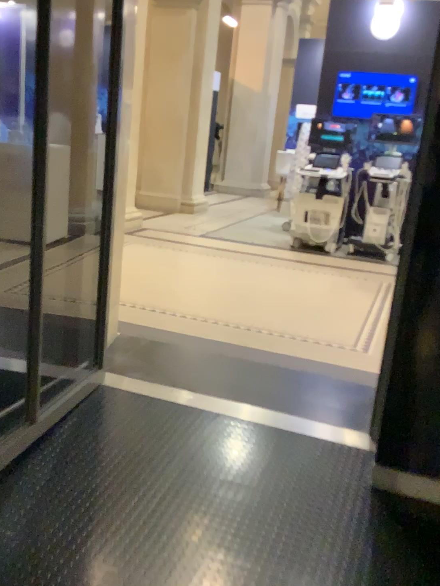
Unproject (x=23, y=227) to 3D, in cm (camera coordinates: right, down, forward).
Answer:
(-76, -25, 241)

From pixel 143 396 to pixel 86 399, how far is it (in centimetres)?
29

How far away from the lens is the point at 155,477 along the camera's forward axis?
246 centimetres

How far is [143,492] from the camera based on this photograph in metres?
2.36

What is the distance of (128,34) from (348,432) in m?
2.08

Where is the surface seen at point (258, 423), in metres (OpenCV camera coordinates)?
(0.18, 0.60, 2.97)

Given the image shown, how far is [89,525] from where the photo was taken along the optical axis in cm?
216

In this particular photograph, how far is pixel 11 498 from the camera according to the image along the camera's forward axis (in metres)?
2.25

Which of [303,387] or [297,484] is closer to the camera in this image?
[297,484]

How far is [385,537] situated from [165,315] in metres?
2.48

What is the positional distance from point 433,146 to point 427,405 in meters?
0.96

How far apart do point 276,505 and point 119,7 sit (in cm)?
221

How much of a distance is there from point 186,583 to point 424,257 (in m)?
1.40

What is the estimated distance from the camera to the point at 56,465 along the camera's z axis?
2458 millimetres

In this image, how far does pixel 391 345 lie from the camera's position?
2636 mm

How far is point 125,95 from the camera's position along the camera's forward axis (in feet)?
10.2

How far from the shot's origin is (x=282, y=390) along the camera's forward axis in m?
3.35

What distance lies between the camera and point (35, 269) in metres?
2.42

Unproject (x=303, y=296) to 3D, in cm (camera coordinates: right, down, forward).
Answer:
(64, 3, 492)
